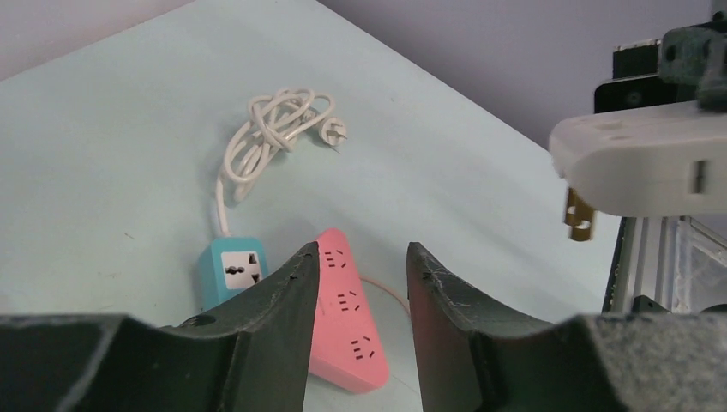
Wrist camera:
Query: Say which is more distant from the camera: the spot at pixel (x=158, y=72) or the spot at pixel (x=477, y=138).
Result: the spot at pixel (x=477, y=138)
Query: What distance separates the spot at pixel (x=621, y=183) from the spot at pixel (x=21, y=269)?
Result: about 42.2 centimeters
Query: Range to the spot at pixel (x=613, y=237)?
Result: about 52.2 centimeters
Query: distance from the spot at pixel (x=158, y=72) to the spot at pixel (x=613, y=237)?
Result: about 65.2 centimeters
Query: For this photo, is the spot at pixel (x=82, y=118) or the spot at pixel (x=447, y=42) closer to the camera?
Result: the spot at pixel (x=82, y=118)
